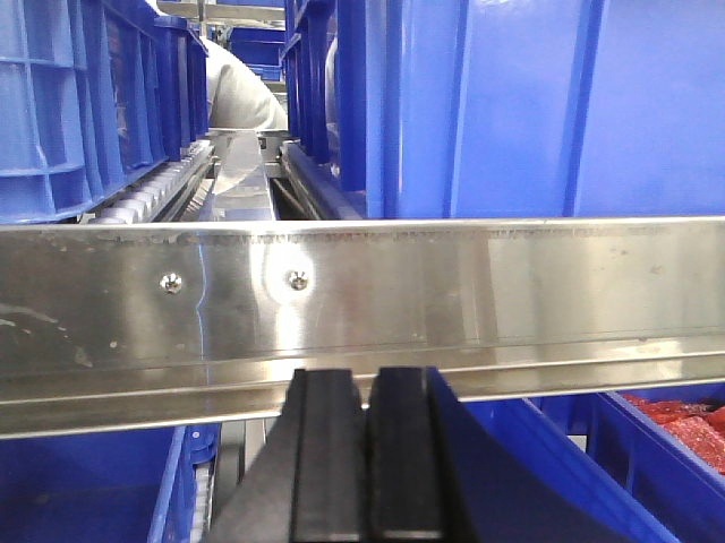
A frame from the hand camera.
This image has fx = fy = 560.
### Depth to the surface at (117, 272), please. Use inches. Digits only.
9.6

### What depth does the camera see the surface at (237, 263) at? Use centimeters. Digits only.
25.5

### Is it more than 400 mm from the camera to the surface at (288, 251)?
No.

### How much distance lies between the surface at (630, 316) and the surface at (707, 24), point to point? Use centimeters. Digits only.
15.8

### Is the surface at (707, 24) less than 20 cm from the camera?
No.

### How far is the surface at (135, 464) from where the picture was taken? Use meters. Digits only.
0.888

